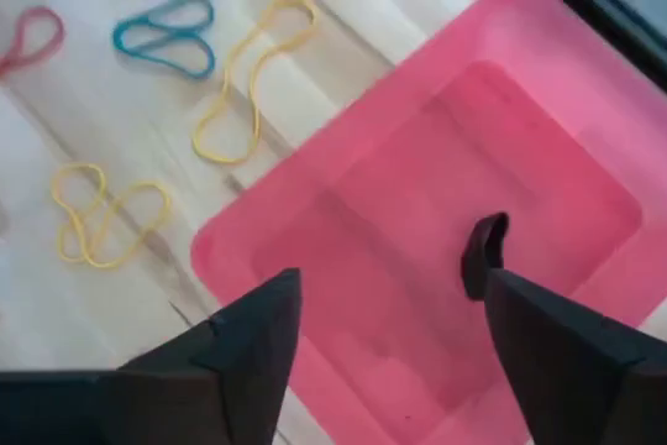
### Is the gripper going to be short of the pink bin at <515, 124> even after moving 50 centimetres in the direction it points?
Nope.

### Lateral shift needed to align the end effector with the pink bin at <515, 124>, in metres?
Right 0.101 metres.

